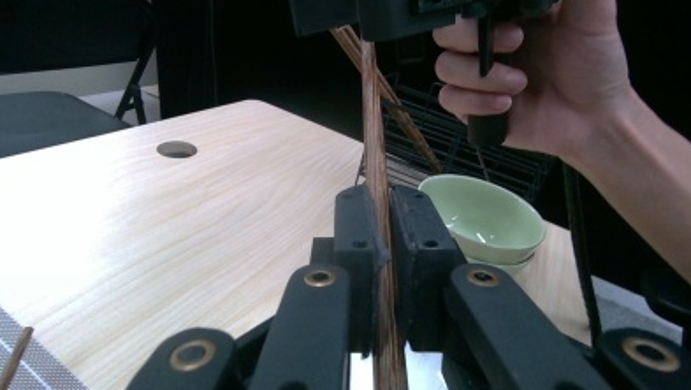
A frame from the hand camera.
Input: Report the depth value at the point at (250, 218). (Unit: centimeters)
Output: About 40.8 cm from the camera.
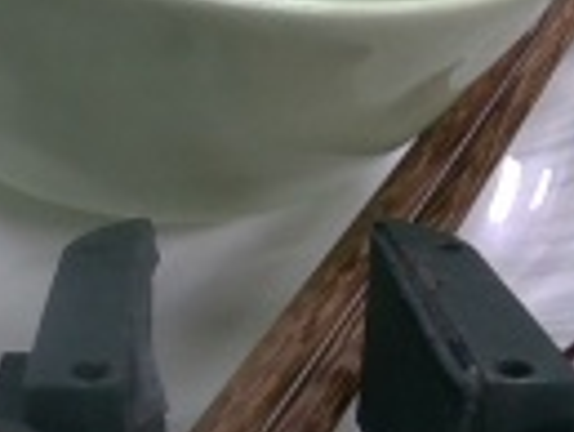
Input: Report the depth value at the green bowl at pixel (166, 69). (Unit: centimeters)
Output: About 10.3 cm from the camera.
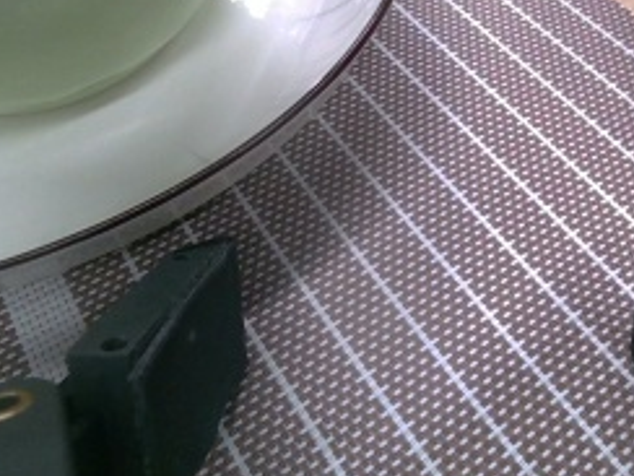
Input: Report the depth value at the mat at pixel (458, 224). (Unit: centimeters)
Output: About 11.5 cm from the camera.
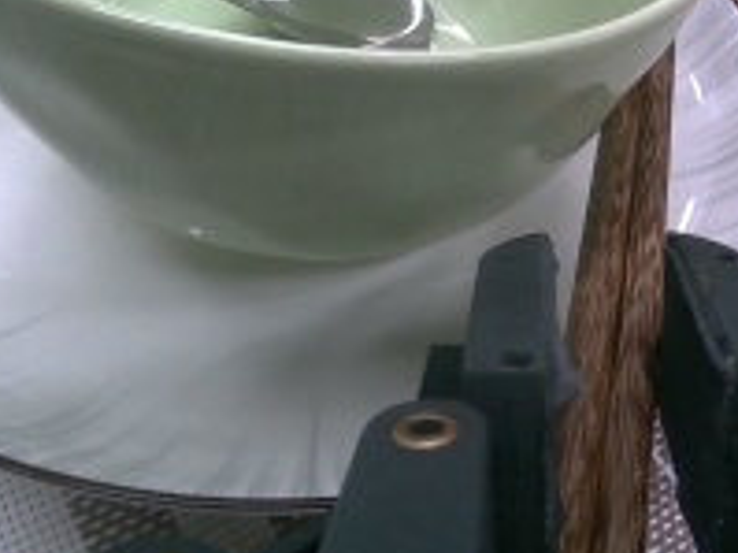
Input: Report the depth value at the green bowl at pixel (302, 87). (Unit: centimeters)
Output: About 8.3 cm from the camera.
